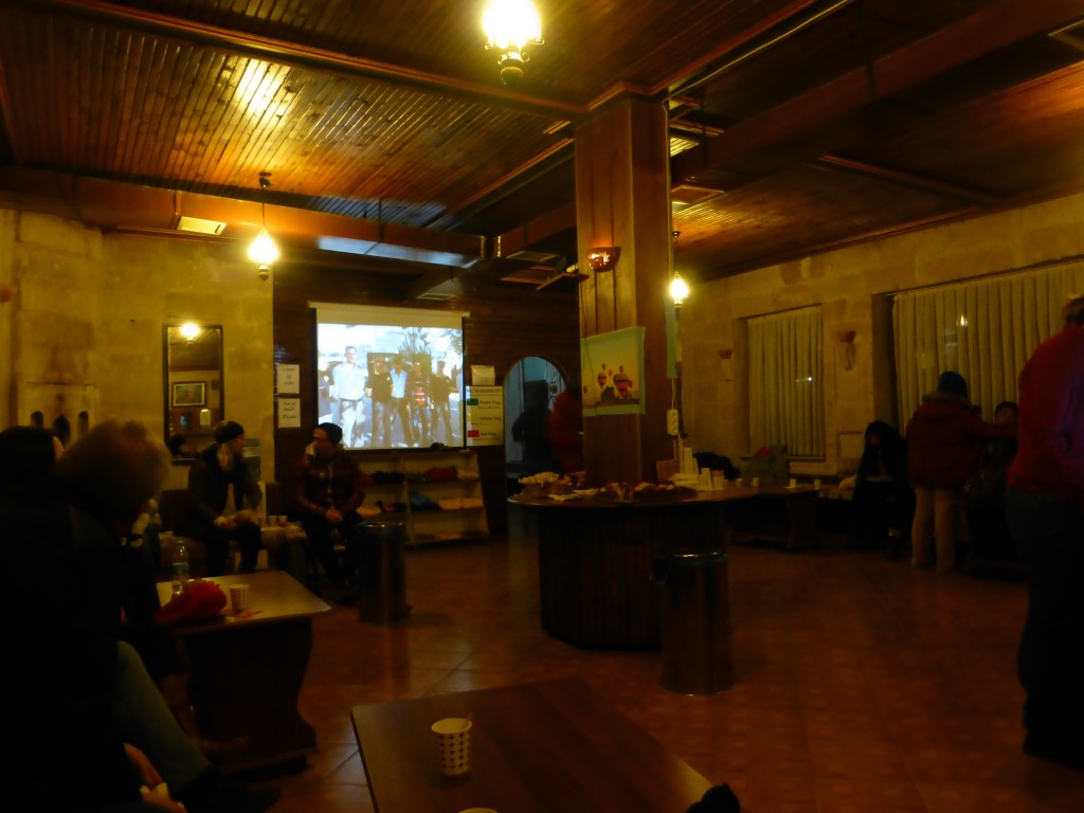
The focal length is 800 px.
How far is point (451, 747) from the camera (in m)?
1.89
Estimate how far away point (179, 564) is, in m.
3.92
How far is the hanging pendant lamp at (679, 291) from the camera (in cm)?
777.9
